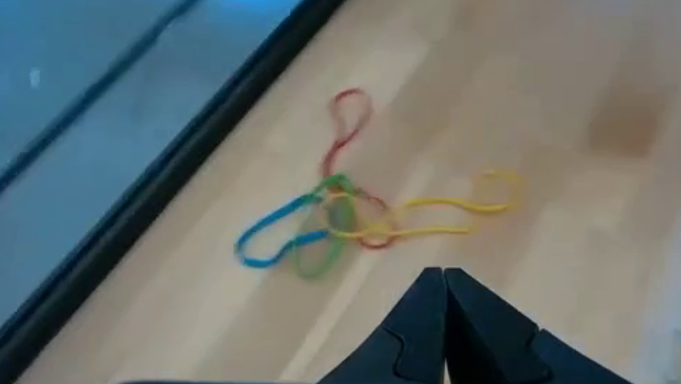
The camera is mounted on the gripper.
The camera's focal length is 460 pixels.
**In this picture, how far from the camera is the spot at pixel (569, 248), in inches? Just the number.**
11.1

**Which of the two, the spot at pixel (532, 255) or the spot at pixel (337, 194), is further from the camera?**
spot at pixel (337, 194)

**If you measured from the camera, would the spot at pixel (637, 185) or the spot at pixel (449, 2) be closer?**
spot at pixel (637, 185)

